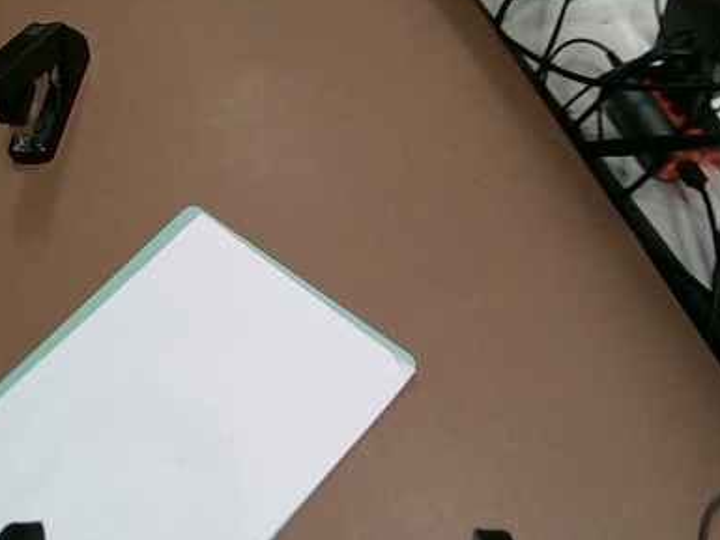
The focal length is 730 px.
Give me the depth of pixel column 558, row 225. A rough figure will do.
525 millimeters
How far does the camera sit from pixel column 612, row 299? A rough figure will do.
491 millimeters
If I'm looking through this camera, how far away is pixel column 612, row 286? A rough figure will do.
496 millimeters
